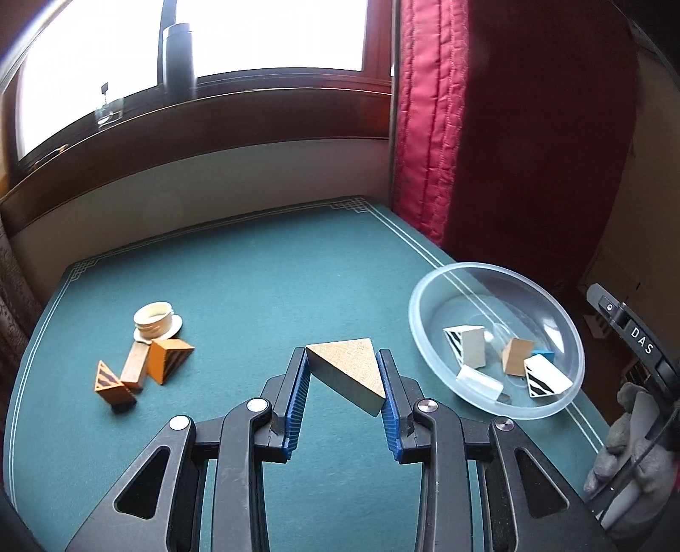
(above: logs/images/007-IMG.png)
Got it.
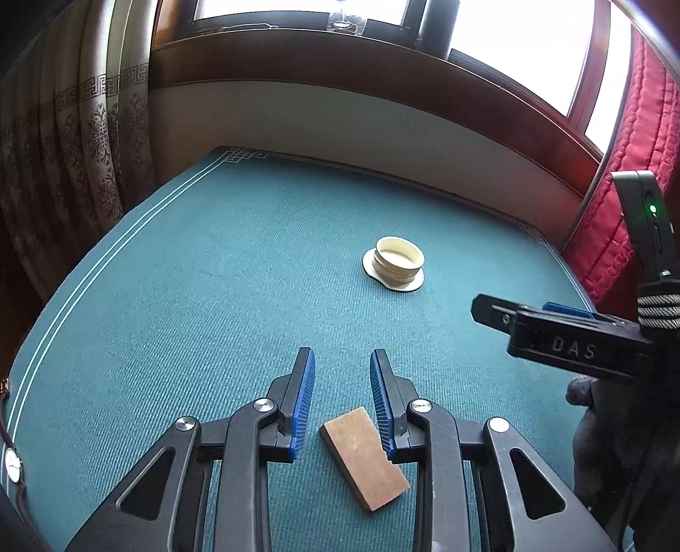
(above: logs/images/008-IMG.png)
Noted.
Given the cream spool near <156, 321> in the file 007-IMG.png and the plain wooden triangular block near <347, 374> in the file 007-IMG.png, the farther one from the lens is the cream spool.
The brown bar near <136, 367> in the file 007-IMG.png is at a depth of 8.0 in.
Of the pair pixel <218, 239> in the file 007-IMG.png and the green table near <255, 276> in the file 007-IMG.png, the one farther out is pixel <218, 239> in the file 007-IMG.png.
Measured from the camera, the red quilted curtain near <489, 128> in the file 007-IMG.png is 11.5 in away.
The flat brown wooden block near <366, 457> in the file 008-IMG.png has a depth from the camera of 4.8 in.
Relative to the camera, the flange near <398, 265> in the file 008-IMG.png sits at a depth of 9.3 in.
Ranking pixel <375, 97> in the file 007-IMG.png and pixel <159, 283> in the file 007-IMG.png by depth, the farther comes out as pixel <375, 97> in the file 007-IMG.png.
